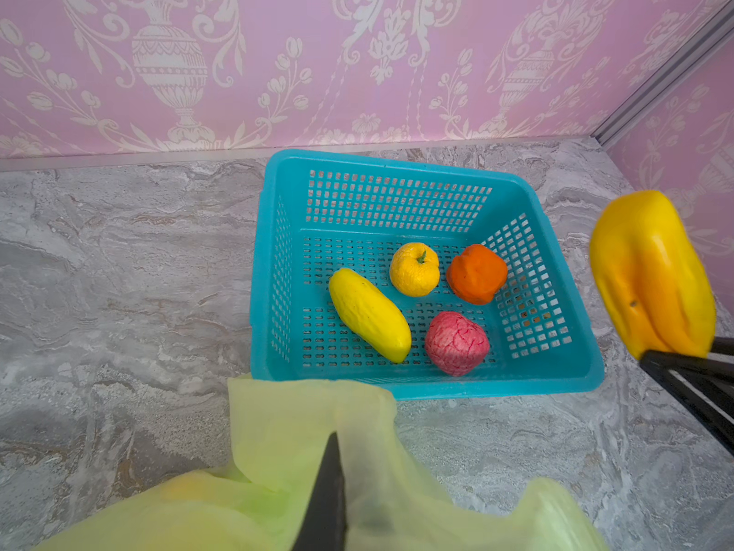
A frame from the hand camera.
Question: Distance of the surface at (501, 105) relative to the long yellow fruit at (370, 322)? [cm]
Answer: around 48.9cm

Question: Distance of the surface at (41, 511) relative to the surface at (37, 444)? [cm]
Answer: around 5.3cm

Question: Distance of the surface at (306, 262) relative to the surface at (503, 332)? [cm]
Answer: around 28.1cm

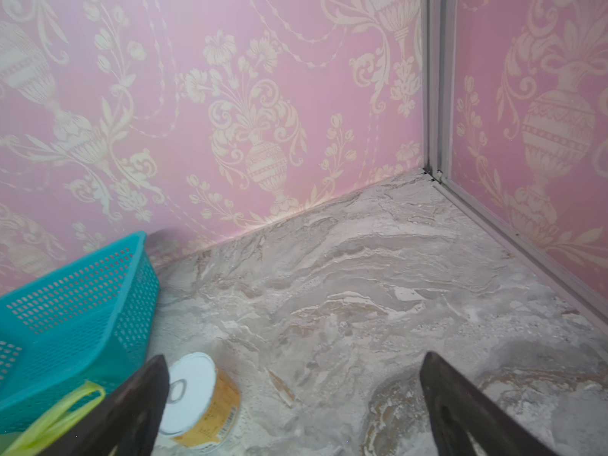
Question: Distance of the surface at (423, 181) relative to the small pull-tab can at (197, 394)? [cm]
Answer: around 47.1cm

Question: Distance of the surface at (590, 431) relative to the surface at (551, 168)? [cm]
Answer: around 25.4cm

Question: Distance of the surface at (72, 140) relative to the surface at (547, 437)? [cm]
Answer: around 69.1cm

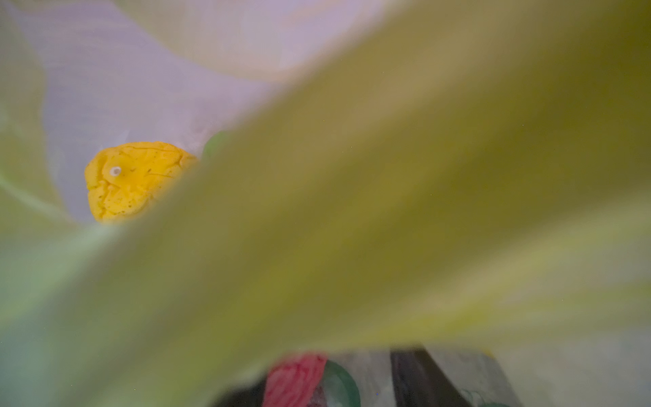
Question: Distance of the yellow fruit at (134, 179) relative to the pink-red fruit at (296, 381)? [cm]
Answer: around 16.8cm

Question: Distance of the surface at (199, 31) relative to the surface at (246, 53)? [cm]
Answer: around 7.6cm

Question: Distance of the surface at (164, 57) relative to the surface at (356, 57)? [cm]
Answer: around 22.0cm

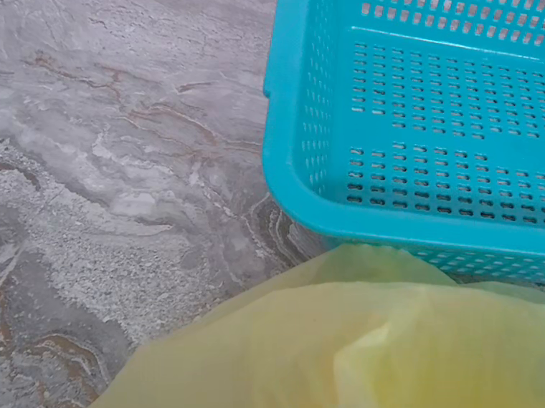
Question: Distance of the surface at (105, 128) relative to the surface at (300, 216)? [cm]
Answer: around 19.4cm

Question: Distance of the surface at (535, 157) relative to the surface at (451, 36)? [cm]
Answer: around 11.8cm

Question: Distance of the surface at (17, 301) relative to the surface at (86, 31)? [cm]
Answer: around 18.9cm

